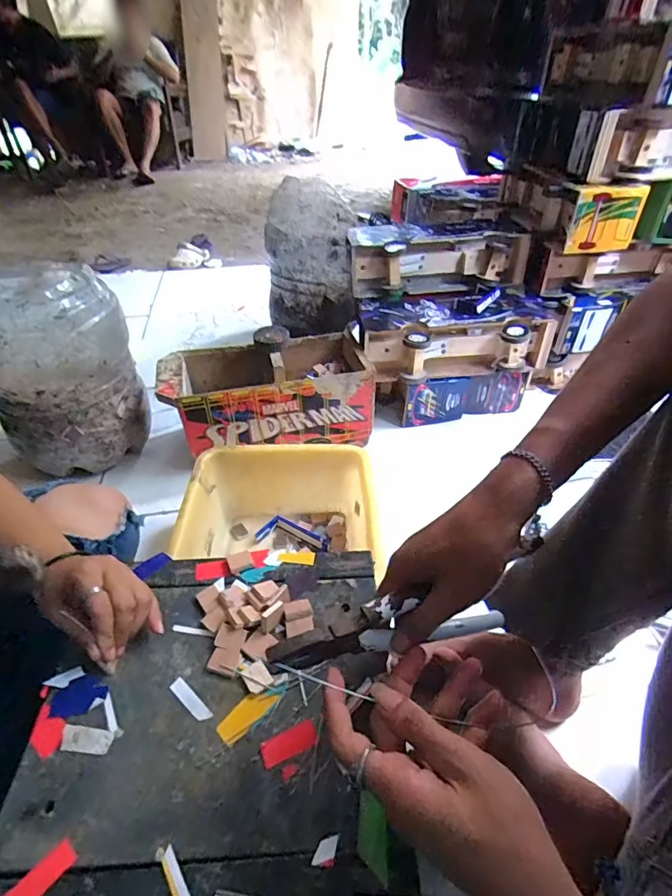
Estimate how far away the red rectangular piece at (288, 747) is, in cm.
34.3
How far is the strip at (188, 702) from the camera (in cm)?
37.2
